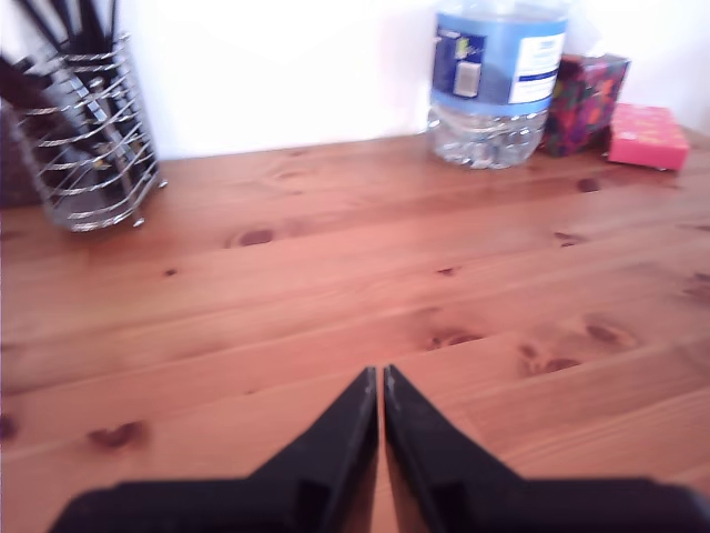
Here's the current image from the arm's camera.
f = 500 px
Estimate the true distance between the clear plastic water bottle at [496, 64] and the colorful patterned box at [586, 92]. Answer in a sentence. Measured point to point, the clear plastic water bottle at [496, 64] and the colorful patterned box at [586, 92] are 15.1 cm apart.
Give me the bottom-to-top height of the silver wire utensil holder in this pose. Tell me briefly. The silver wire utensil holder stands 14.5 cm high.
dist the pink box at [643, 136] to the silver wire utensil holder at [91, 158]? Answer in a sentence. distance from the pink box at [643, 136] to the silver wire utensil holder at [91, 158] is roughly 65.9 cm
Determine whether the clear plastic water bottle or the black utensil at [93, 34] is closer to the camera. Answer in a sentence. When the clear plastic water bottle and the black utensil at [93, 34] are compared by distance to the camera, the closer is the black utensil.
